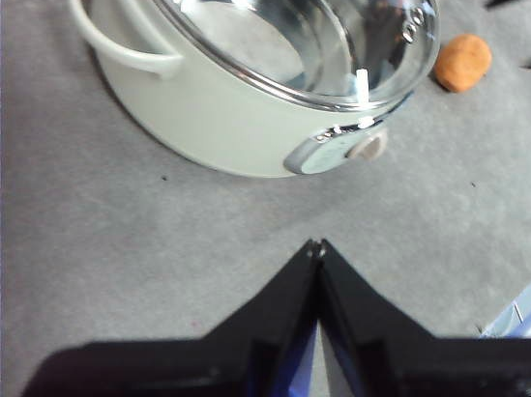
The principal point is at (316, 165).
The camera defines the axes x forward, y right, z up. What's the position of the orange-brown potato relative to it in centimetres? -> (53.4, 18.0, 12.9)
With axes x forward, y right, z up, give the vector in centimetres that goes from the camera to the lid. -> (42.0, 0.5, 14.0)
